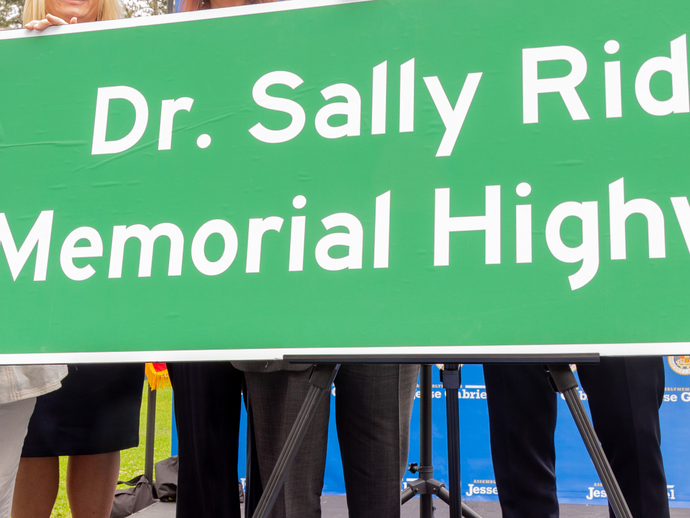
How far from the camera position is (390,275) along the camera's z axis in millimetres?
1974

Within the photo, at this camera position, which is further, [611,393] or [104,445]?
[104,445]

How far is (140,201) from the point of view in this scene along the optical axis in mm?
2148

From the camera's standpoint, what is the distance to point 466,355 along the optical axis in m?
1.87

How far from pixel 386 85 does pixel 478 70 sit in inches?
7.4

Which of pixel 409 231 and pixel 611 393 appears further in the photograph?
pixel 611 393

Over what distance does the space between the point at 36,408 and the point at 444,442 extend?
3.31 metres

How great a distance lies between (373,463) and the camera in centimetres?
265

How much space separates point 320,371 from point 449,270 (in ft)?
1.09

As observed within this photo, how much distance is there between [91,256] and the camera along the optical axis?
2124 mm

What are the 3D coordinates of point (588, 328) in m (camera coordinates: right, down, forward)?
(0.44, 0.13, 1.85)

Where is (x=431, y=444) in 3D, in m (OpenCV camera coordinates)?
(0.41, 0.88, 4.83)

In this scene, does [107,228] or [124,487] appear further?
[124,487]

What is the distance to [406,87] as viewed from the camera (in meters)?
2.09

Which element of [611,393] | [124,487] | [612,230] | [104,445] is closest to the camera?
[612,230]

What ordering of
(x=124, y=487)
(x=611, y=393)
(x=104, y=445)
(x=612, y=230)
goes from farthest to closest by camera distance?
1. (x=124, y=487)
2. (x=104, y=445)
3. (x=611, y=393)
4. (x=612, y=230)

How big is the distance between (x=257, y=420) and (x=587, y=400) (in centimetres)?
106

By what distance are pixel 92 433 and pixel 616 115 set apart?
1912 millimetres

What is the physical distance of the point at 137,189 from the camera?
2161mm

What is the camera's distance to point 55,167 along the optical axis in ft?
7.29

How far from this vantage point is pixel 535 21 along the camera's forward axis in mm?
2076

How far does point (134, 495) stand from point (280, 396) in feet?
9.46

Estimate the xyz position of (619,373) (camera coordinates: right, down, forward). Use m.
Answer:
(0.68, 0.29, 2.56)
